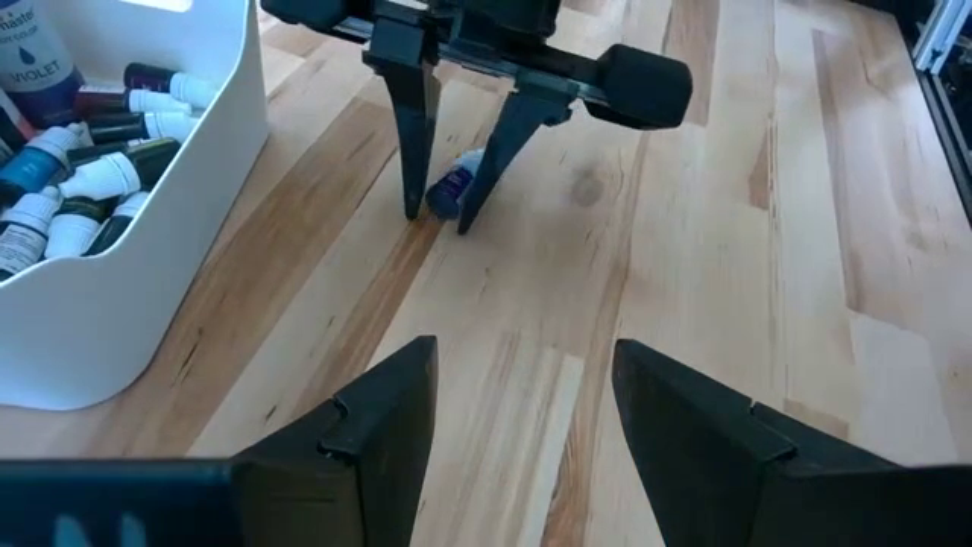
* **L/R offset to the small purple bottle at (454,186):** left by 2.9 cm
